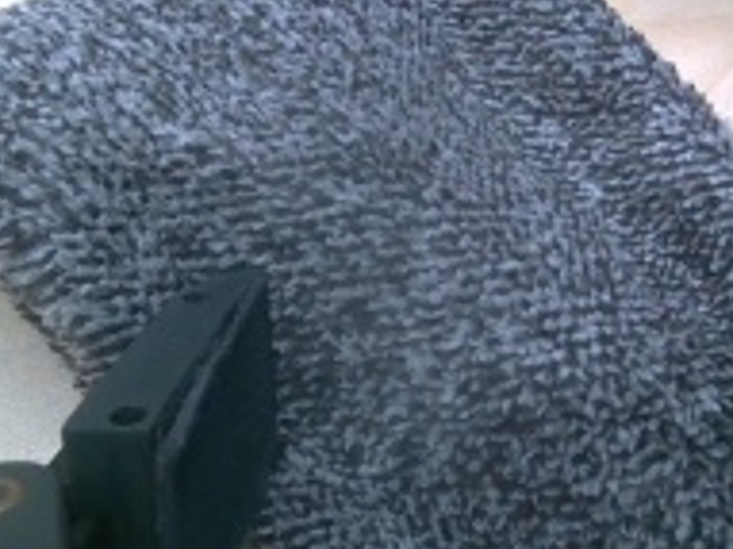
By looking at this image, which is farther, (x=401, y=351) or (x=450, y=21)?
(x=450, y=21)

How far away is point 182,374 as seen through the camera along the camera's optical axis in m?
0.074

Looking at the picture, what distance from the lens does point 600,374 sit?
0.310 ft

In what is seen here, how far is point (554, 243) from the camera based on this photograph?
104 mm

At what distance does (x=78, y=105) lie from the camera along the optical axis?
4.06 inches

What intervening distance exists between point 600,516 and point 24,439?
0.082 m

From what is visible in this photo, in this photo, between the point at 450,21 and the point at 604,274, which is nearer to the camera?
the point at 604,274

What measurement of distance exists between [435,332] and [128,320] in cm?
3.5

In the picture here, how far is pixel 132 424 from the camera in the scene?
6.9 cm

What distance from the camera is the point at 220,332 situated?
0.272 feet

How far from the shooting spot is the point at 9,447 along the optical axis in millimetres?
122

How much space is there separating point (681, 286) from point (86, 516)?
0.244ft

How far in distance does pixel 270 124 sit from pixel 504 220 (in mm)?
32

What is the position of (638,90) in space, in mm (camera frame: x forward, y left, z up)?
(120, -40, 27)

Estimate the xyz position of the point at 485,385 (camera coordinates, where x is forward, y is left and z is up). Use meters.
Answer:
(0.094, -0.014, -0.013)

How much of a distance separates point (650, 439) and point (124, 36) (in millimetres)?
82

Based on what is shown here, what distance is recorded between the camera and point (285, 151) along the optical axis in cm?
10.4

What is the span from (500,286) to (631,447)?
0.078ft

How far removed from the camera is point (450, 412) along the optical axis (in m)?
0.093

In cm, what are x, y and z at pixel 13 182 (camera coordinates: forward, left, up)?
(9.9, 4.0, 1.1)
